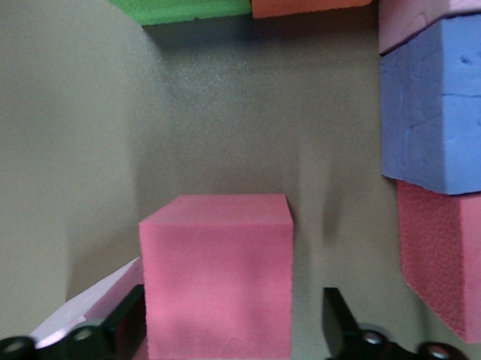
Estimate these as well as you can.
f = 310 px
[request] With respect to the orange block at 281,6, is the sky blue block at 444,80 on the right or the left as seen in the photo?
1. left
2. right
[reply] 2. right
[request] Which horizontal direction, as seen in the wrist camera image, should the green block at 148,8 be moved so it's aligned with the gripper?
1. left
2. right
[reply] 2. right
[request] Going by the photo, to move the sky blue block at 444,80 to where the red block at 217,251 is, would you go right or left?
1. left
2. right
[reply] 1. left
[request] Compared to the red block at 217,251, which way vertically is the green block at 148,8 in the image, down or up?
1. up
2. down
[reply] 1. up
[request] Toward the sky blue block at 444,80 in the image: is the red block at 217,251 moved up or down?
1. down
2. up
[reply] 2. up
